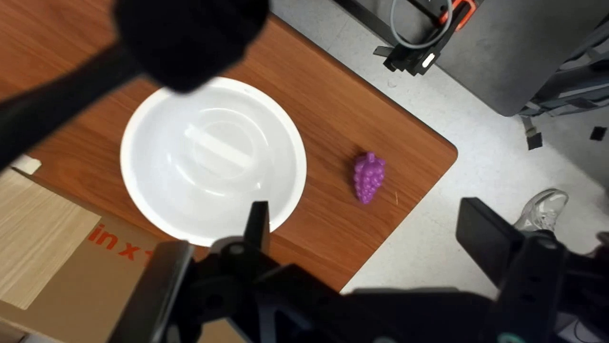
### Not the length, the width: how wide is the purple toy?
3.6 cm

